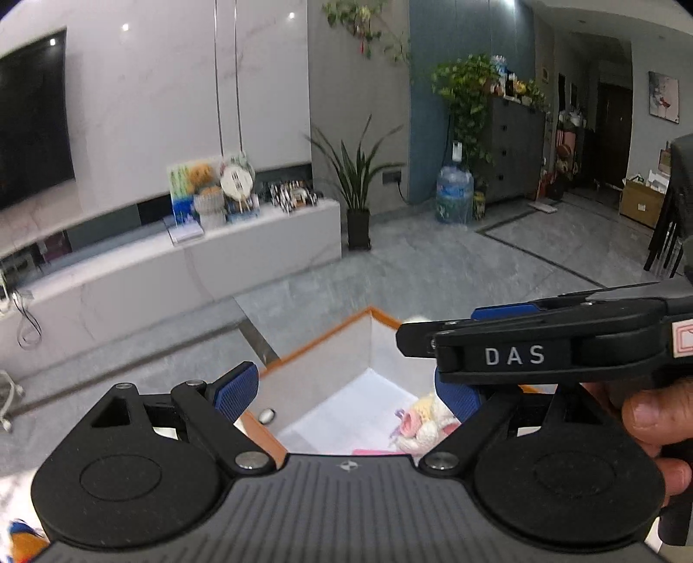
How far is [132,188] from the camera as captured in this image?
3.847 ft

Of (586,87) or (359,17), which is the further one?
(586,87)

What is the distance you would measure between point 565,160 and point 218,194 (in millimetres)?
4503

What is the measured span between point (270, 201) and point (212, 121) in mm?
532

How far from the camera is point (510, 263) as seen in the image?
5.471ft

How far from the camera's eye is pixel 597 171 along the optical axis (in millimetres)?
3881

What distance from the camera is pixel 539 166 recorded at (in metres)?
2.650

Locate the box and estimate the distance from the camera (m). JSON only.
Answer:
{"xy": [315, 350], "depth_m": 0.367}

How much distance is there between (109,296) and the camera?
41.83 inches

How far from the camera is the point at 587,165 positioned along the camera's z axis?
3710mm

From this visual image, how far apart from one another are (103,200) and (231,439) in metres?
1.549

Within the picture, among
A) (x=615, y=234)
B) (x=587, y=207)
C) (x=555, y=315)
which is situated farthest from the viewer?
(x=587, y=207)

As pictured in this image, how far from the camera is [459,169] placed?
2.037 meters

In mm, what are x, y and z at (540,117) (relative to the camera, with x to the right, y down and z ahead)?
(1835, -1646, 2355)

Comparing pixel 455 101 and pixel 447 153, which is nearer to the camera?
pixel 455 101

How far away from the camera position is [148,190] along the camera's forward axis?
122.8 cm

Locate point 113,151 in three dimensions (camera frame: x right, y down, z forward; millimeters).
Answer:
(-1031, -607, 1041)

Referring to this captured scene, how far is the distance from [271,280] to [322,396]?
1.187 metres
